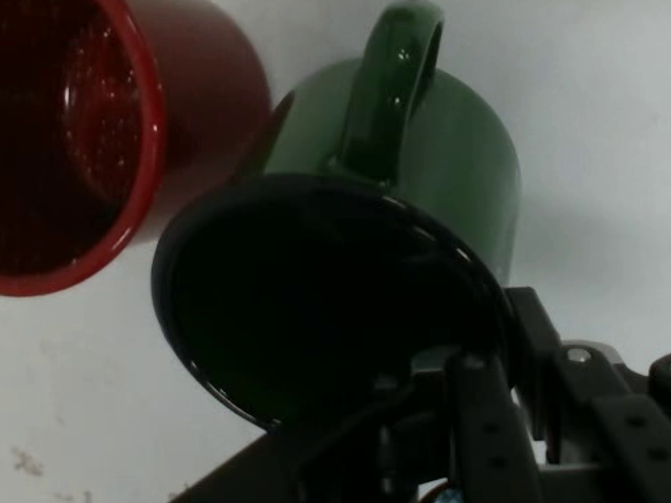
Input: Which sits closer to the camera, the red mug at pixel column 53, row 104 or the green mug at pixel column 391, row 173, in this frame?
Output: green mug
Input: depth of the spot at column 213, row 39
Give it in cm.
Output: 25.6
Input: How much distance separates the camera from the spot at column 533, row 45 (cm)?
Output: 25.6
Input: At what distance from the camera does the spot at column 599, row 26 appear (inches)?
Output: 9.8
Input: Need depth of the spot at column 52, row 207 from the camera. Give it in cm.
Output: 28.2
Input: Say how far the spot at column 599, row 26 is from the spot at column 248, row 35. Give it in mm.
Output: 117
